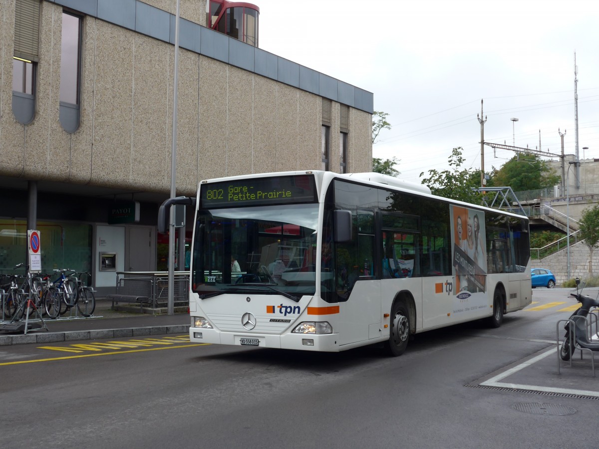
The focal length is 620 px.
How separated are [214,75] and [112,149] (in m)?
5.92

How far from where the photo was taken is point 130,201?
23406mm

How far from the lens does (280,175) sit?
30.4 ft

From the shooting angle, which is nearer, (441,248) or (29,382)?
(29,382)

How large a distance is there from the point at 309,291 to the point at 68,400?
339 cm

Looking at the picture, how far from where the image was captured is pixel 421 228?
11.5m

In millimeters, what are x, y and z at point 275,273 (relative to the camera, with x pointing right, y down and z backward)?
(-350, 711, -8984)

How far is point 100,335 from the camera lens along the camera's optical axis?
1349cm

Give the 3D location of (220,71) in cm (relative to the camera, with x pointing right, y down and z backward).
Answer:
(-311, -601, -2444)

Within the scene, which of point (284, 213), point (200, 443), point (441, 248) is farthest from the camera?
point (441, 248)

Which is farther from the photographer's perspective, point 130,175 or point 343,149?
point 343,149

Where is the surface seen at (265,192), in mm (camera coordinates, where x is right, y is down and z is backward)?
(-507, -477, -9352)

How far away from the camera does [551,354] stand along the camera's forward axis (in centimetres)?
1088

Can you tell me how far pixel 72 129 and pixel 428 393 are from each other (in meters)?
15.4

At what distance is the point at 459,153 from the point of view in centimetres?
3322

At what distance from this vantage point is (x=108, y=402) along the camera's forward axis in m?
6.77

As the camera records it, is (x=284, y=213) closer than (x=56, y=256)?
Yes

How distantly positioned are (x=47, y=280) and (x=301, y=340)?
11351 millimetres

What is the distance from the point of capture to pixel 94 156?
64.2 ft

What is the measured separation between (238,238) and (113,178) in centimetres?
1197

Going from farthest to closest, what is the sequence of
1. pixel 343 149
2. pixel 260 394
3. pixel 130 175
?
pixel 343 149, pixel 130 175, pixel 260 394

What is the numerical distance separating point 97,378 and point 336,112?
2404cm

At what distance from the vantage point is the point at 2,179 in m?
19.0
